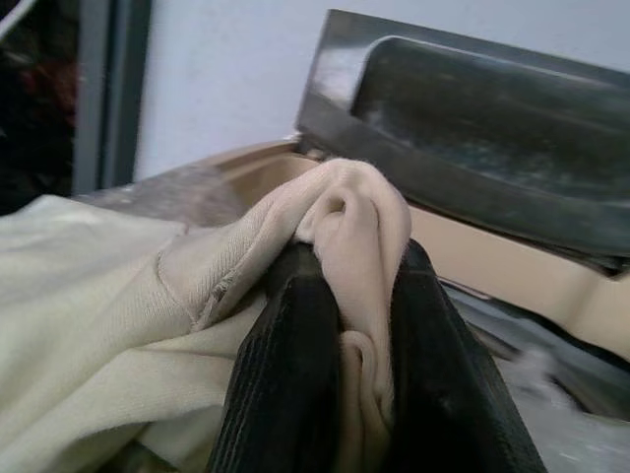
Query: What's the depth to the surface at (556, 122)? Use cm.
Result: About 36.9 centimeters
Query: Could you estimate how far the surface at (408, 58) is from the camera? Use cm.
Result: About 39.3 centimeters
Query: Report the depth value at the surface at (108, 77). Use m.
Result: About 0.609 meters
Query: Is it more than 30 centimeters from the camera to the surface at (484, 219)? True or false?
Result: True
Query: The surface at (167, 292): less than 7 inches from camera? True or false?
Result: True
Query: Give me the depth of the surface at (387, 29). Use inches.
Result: About 15.4 inches
